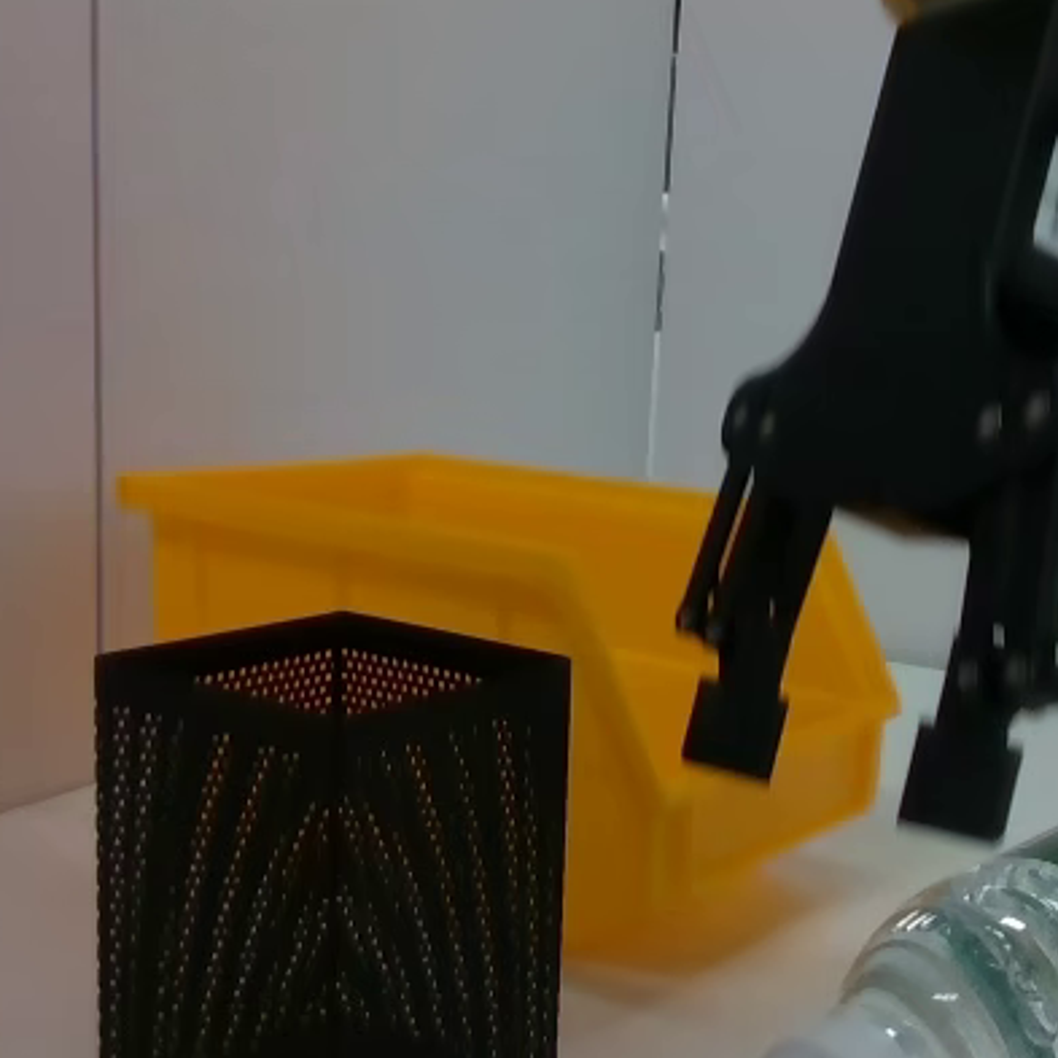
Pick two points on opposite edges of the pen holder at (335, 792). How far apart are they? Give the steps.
Physical size ≈ 9.6 cm
Edge pixels: (100, 932), (558, 932)
Size in pixels = 558 − 100 = 458 px
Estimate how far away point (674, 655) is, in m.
0.562
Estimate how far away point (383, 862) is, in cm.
31.5
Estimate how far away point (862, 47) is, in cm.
83.9
